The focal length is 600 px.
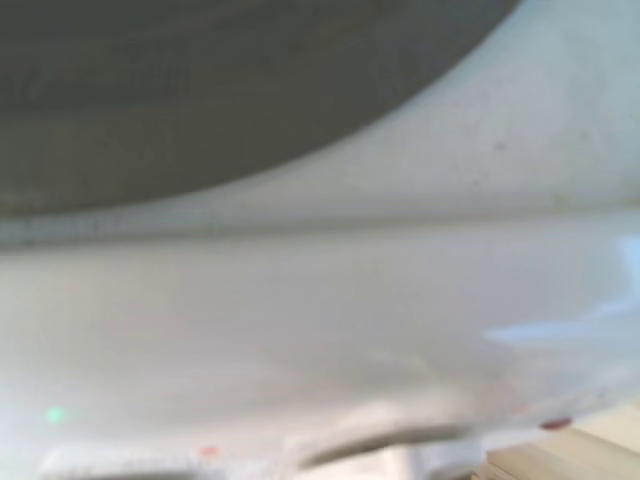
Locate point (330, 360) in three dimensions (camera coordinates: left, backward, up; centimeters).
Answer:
(0.0, -10.1, -2.0)

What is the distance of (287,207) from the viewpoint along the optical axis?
10.1cm

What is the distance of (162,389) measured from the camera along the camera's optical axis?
0.311 ft

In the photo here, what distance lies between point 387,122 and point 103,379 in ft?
0.206

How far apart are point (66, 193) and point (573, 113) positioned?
91mm

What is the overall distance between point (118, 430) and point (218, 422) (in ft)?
0.054

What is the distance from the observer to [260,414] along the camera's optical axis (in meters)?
0.107

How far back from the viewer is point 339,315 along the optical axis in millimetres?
99

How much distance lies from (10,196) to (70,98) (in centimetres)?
1.7

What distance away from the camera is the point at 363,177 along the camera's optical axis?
0.105 m

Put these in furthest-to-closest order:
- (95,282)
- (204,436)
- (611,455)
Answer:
(611,455)
(204,436)
(95,282)

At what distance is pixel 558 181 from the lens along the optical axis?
0.114m

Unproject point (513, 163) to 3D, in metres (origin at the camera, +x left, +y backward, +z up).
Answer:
(-0.034, -0.111, 0.015)

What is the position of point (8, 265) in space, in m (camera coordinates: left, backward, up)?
(0.046, -0.087, -0.003)

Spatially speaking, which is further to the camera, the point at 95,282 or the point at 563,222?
the point at 563,222

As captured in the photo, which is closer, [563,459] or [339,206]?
[339,206]

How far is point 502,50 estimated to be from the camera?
4.41 inches

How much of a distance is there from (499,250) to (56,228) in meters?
0.074

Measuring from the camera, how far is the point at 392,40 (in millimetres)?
103

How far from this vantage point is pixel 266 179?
100 millimetres

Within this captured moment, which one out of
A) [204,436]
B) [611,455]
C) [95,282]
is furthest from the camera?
[611,455]

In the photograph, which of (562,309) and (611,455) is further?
(611,455)

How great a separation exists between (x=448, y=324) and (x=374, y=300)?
15 millimetres
